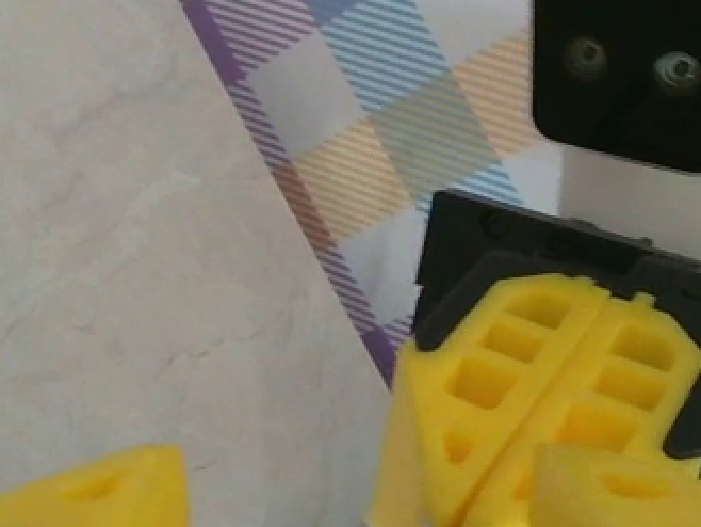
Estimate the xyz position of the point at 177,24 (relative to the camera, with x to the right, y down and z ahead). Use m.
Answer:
(-0.144, -0.199, 0.680)

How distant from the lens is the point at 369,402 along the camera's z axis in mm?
702

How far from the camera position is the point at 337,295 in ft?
2.617

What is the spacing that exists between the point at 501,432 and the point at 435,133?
0.600m

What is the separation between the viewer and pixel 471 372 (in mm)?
142

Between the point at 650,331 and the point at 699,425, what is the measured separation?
0.86 inches

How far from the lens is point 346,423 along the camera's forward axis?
0.663 meters

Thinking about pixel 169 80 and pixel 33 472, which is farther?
pixel 169 80

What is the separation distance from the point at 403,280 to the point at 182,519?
2.198ft

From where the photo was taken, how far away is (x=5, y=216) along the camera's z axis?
0.472 m

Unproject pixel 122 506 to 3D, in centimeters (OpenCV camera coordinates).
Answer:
(-2.1, 2.2, 7.8)

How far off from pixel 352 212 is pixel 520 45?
214mm

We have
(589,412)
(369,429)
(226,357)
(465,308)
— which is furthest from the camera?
(369,429)

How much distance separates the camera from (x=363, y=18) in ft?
2.301

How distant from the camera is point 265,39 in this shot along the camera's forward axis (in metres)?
0.743

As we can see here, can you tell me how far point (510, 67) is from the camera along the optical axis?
667mm

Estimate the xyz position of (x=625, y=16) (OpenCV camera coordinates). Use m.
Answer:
(0.053, -0.047, 0.155)

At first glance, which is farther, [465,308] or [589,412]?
[465,308]

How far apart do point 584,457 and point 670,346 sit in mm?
67

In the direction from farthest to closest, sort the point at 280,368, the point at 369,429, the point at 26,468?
the point at 369,429
the point at 280,368
the point at 26,468

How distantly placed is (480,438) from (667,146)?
76 millimetres

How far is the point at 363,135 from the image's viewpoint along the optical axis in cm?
73.7

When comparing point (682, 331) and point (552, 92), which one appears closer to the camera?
point (682, 331)
